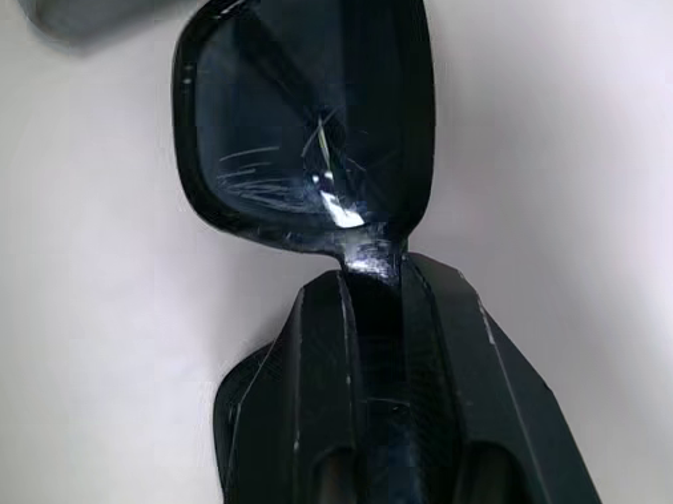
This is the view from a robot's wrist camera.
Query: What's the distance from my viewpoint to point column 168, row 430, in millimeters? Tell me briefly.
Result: From where the picture was taken, point column 168, row 430 is about 121 mm away.
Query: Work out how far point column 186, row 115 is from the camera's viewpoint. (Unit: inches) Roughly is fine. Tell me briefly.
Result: The depth of point column 186, row 115 is 4 in.
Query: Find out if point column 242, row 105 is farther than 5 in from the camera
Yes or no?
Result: no
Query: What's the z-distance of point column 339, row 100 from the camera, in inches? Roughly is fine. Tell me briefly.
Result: Point column 339, row 100 sits 4 in from the camera.
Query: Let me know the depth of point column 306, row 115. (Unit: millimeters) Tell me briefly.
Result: Relative to the camera, point column 306, row 115 sits at a depth of 98 mm.
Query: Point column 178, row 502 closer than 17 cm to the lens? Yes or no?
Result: yes
